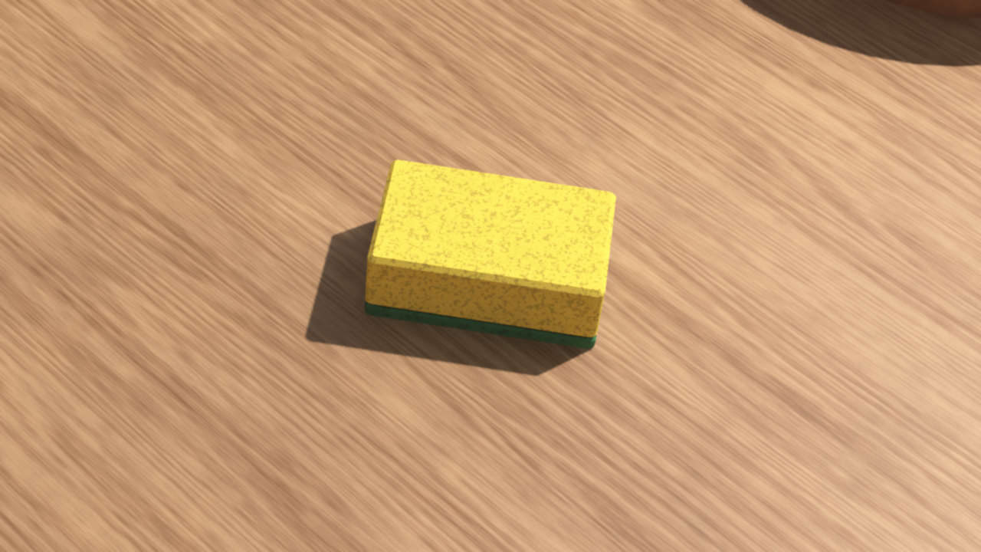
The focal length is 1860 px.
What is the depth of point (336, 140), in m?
0.836
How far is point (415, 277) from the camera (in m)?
0.743
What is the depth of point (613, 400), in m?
0.743
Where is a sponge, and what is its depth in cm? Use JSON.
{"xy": [490, 254], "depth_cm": 74.6}
